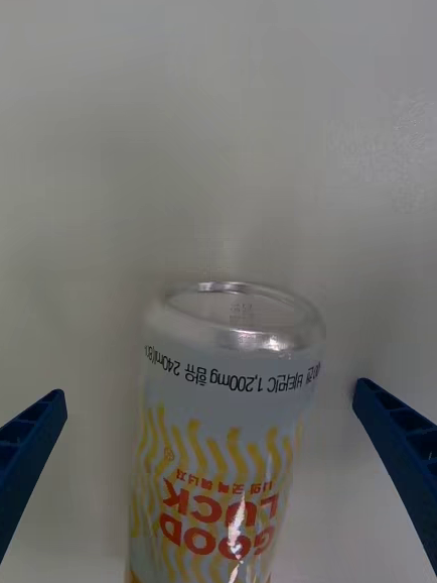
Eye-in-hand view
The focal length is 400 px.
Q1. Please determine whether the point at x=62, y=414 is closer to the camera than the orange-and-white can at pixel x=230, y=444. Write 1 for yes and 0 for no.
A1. 0

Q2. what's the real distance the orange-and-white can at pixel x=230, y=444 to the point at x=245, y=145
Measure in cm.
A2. Roughly 9.1 centimetres in a straight line.

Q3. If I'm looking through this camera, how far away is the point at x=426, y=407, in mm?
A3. 140 millimetres or so.

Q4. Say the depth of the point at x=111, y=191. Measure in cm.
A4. About 13.9 centimetres from the camera.

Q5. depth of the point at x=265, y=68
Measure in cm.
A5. I'd estimate 12.2 centimetres.

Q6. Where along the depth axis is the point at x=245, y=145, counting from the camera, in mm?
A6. Estimated at 129 millimetres.

